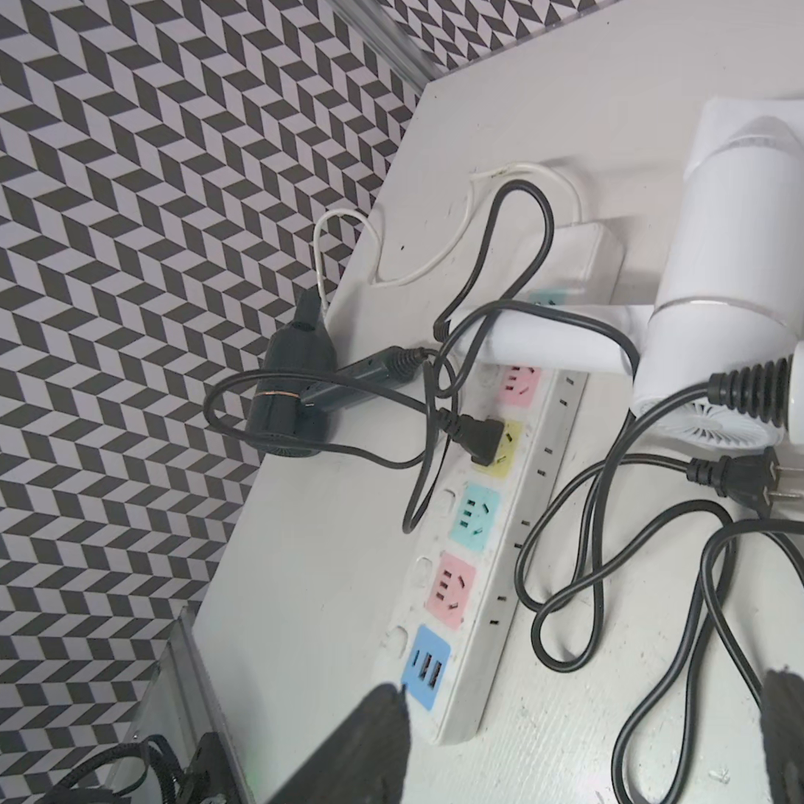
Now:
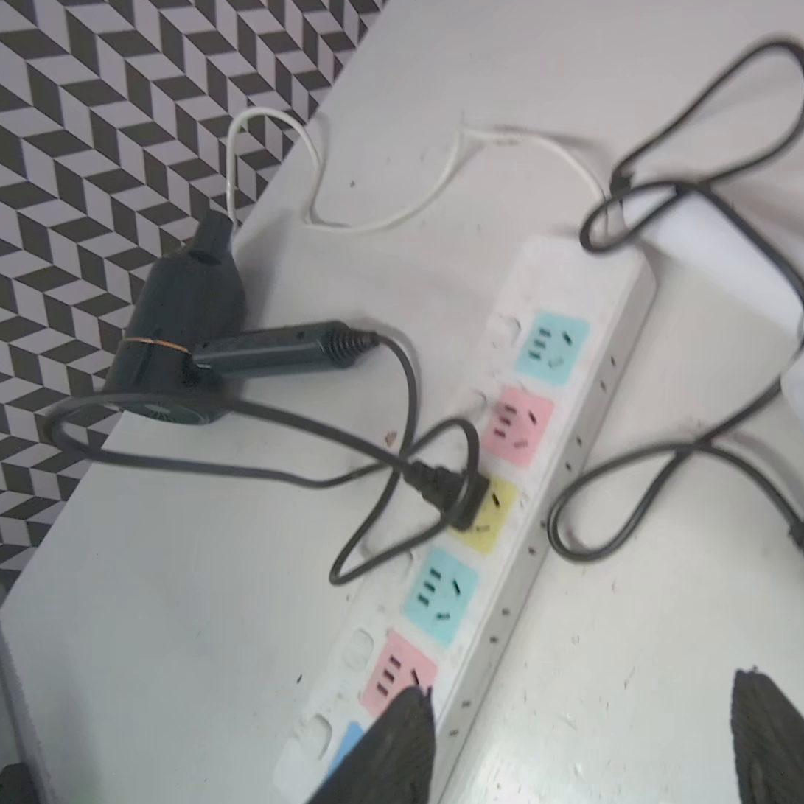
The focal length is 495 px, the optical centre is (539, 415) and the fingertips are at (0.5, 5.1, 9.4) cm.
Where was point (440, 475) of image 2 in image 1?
[464, 423]
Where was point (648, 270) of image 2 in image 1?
[610, 235]
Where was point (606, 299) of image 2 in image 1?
[578, 265]
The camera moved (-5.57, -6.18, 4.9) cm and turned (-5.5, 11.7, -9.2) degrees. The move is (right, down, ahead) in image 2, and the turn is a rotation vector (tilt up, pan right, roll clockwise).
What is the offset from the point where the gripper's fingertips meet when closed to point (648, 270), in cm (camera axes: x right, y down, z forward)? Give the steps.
In image 1: (610, 235)
Lens distortion: small
With the camera's turn undone = (610, 235) rotated by (5.5, -11.7, 9.2) degrees = (542, 188)
Disparity in x = 542 − 648 = -106 px
Pixels from centre = 542 − 539 = 3 px
Depth = (focal length × move right − pixels from centre × move ahead) ÷ disparity = (495 × (-5.57) − 3 × 4.9) ÷ (-106) = (-2757.15 − 14.7) ÷ (-106) = -2771.85 ÷ (-106) = 26.1 cm
Right of the camera ≈ 5.7 cm
Down from the camera ≈ -7.2 cm
Offset = (right, down, depth) − fingertips = (5.7, -7.2, 26.1) − (0.5, 5.1, 9.4) = (5.2, -12.3, 16.7) cm
Would closing now pinch that exact spot? no
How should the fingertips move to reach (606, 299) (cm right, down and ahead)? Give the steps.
In image 1: (578, 265)
Lens distortion: small
With the camera's turn undone = (578, 265) rotated by (5.5, -11.7, 9.2) degrees = (505, 212)
Disparity in x = 505 − 606 = -101 px
Pixels from centre = 505 − 539 = -34 px
Depth = (focal length × move right − pixels from centre × move ahead) ÷ disparity = (495 × (-5.57) − (-34) × 4.9) ÷ (-101) = (-2757.15 − (-166.6)) ÷ (-101) = -2590.55 ÷ (-101) = 25.6 cm
Right of the camera ≈ 3.5 cm
Down from the camera ≈ -5.6 cm
Offset = (right, down, depth) − fingertips = (3.5, -5.6, 25.6) − (0.5, 5.1, 9.4) = (3.0, -10.7, 16.2) cm
Would closing now pinch that exact spot? no
